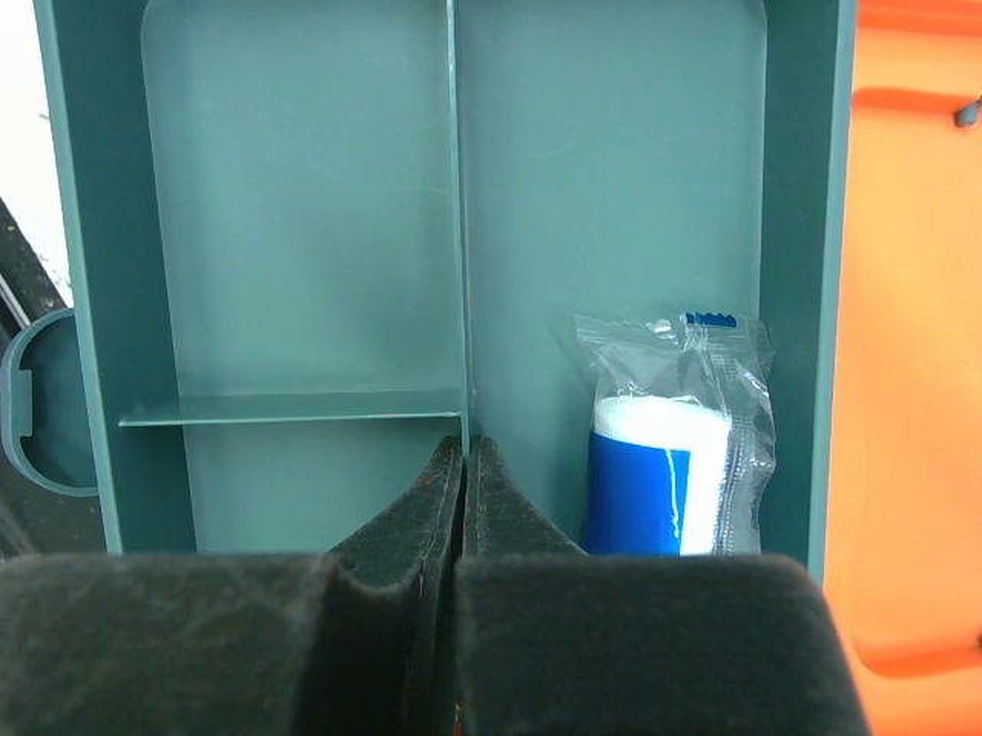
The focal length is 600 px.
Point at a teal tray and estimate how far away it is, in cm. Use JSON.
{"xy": [349, 213], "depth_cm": 14.0}
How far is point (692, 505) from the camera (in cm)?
12.2
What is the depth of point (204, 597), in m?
0.03
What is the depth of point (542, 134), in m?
0.14
